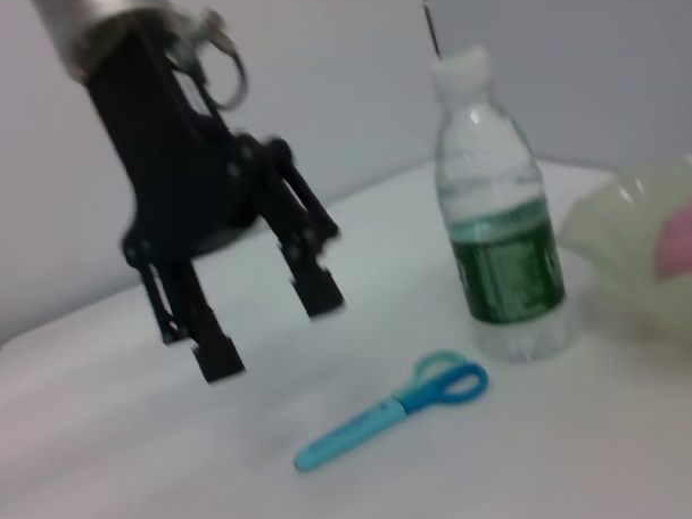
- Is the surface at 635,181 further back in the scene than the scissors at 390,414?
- Yes
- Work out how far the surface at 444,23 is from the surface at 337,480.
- Approximately 61.6 cm
